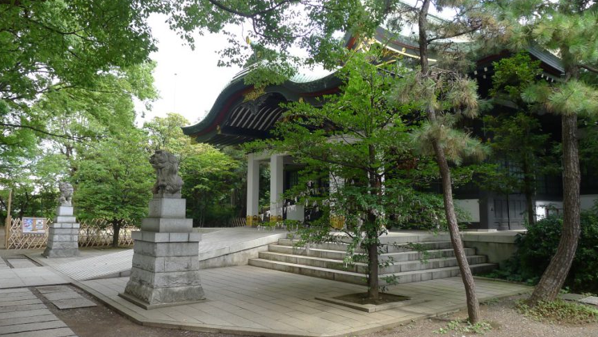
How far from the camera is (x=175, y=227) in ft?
23.0

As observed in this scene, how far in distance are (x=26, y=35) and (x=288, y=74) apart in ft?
15.1

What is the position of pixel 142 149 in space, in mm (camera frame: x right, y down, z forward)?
(-6863, -841, 18586)

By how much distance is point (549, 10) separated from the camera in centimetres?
613

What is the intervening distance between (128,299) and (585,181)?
45.6 ft

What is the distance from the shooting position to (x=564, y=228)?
652cm

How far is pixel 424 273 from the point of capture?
907 cm

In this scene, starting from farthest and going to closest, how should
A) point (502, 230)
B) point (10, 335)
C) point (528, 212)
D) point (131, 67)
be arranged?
point (131, 67)
point (502, 230)
point (528, 212)
point (10, 335)

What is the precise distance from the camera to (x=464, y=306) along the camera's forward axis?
22.0 feet

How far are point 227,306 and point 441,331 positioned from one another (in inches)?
129

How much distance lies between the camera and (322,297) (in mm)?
7327

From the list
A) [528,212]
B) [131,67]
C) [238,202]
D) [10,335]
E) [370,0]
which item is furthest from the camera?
[238,202]

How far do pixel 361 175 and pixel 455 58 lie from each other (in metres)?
2.30

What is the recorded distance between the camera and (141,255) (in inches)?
286

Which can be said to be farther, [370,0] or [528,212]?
[528,212]

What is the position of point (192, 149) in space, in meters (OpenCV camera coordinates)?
(-6.27, -1.14, 25.10)

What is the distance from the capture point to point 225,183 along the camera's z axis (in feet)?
86.7

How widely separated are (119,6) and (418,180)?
18.2 feet

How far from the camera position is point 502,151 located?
34.7ft

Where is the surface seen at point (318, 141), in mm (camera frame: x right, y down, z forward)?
(316, -427, 6755)

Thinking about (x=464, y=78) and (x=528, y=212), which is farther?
(x=528, y=212)

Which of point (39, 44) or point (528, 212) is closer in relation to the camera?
point (39, 44)

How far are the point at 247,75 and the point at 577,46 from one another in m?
5.48
